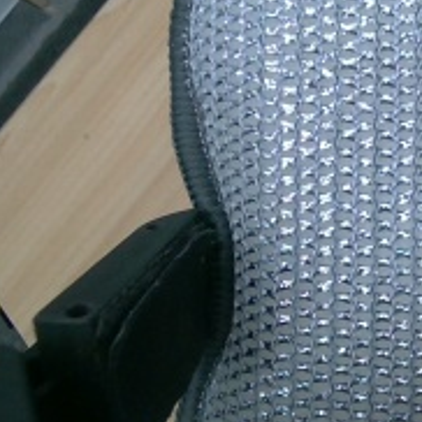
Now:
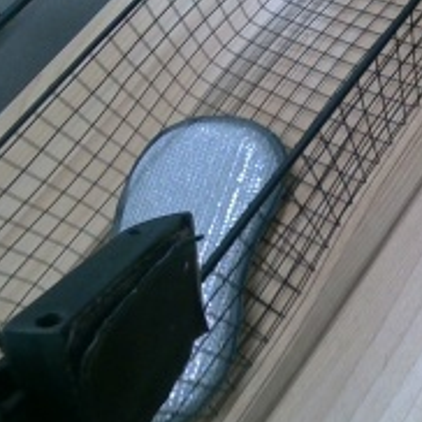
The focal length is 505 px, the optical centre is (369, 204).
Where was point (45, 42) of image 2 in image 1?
out of view
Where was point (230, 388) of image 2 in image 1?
out of view
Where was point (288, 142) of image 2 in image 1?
out of view
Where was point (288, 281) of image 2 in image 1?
out of view
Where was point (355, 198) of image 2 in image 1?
out of view
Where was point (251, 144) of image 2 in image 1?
out of view
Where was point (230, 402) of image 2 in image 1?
out of view
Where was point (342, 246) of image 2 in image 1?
out of view
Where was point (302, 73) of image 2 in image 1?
out of view
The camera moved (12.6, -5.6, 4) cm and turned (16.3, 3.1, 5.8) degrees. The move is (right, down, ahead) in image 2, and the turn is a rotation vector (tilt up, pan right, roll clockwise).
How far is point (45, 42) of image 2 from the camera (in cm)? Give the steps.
Same point in image 1: out of view, so can't triangulate
Estimated depth ~ 137.8 cm
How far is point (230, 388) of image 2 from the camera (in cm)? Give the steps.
Same point in image 1: out of view, so can't triangulate
Estimated depth ~ 23.8 cm
